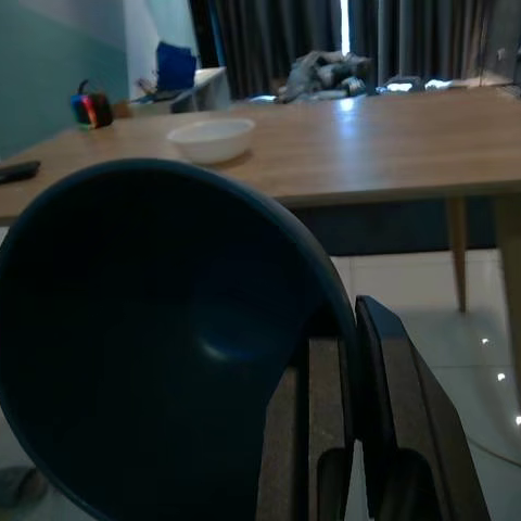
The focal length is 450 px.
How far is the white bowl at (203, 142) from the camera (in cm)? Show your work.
True size ≈ 12.6 cm
Opposite edges: (178, 146), (251, 135)
Size in pixels = √((251 − 178)² + (146 − 135)²) = 74 px
Depth = focal length × true size ÷ size in pixels = 450 × 12.6 ÷ 74 = 76.6 cm
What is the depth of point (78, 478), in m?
0.117
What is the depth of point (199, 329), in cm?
15.3
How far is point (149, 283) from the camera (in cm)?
14.5
